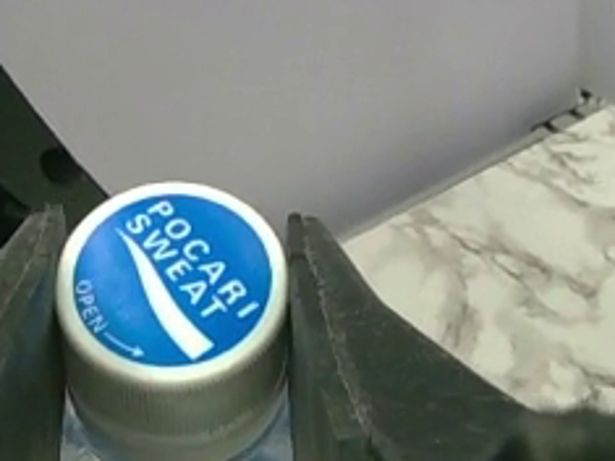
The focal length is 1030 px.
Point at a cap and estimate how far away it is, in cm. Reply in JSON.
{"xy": [174, 271], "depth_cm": 12.1}
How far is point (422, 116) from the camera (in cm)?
91.1
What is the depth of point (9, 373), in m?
0.090
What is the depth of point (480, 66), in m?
0.914
